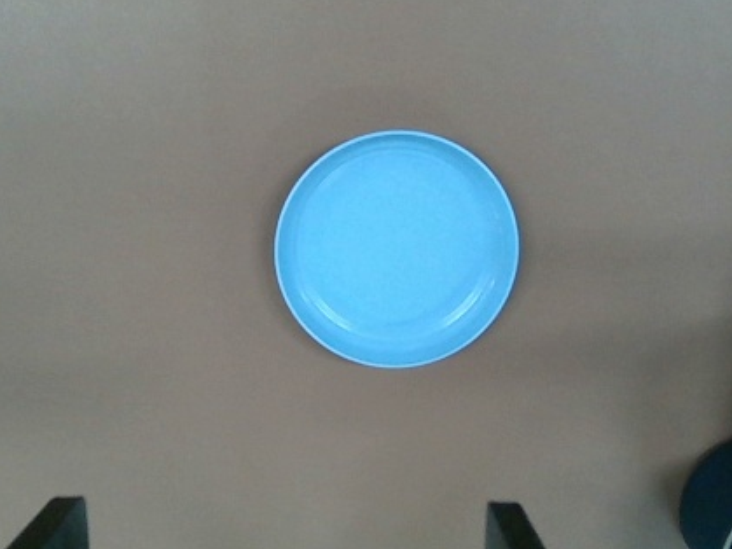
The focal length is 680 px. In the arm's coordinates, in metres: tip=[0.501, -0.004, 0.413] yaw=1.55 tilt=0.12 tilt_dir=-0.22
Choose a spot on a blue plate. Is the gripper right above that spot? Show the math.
Blue plate: at (397, 249)
Going straight down, the gripper lands at: (331, 227)
Gap right in the image: about 0.054 m
Gap up in the image: about -0.019 m
Image right, in the arm's axes = (cos(yaw), sin(yaw)) = (cos(1.55), sin(1.55)) = (0.021, 1.000)
Image up, in the arm's axes = (-sin(yaw), cos(yaw)) = (-1.000, 0.021)
Move = gap right * image right + gap up * image up = 0.054 * (0.021, 1.000) + (-0.019) * (-1.000, 0.021) = (0.020, 0.054) m
New position = tip + move = (0.501, -0.004) + (0.020, 0.054) = (0.521, 0.050) m
Length of the move = sqrt(0.020^2 + 0.054^2) = 0.058 m
Lined up (within 0.02 m)? 0.058 >= 0.02, so no
